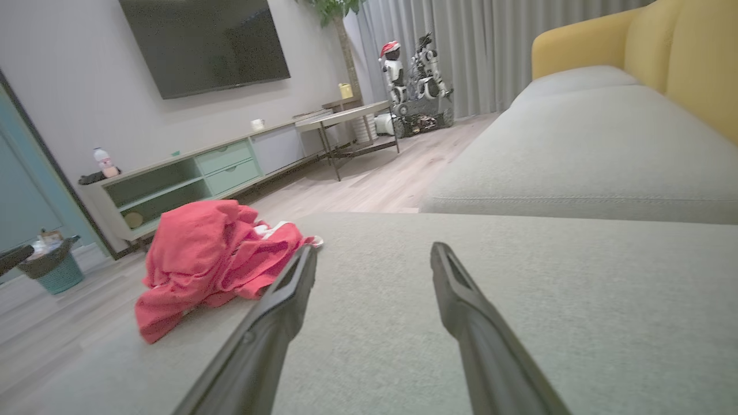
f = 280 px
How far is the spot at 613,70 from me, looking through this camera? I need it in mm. Approx. 1605 mm.
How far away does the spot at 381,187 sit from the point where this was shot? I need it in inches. Approx. 71.3 in.
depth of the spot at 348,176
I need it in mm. Approx. 2265 mm.
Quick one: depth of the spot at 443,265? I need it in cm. Approx. 9.6 cm.
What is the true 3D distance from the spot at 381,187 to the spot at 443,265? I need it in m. Approx. 1.740 m.
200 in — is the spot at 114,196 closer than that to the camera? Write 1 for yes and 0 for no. 1
